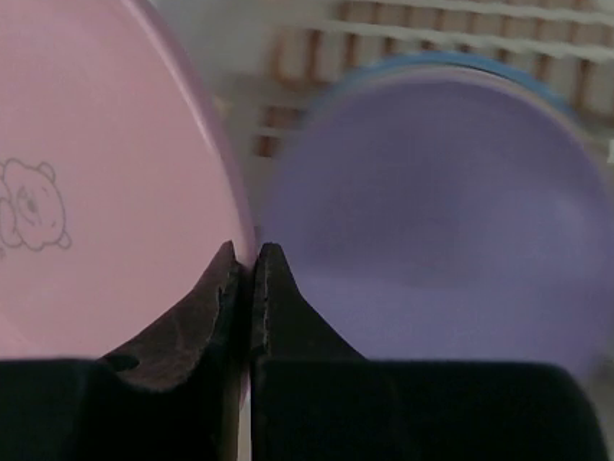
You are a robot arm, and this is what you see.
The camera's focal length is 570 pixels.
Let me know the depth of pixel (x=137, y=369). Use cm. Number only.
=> 7.0
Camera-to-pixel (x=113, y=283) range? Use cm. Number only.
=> 17.4
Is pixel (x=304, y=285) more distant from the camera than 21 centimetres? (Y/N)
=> Y
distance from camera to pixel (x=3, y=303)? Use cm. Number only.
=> 19.8
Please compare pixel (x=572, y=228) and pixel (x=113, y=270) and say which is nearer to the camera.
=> pixel (x=113, y=270)
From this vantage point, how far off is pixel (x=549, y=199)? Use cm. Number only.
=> 31.7
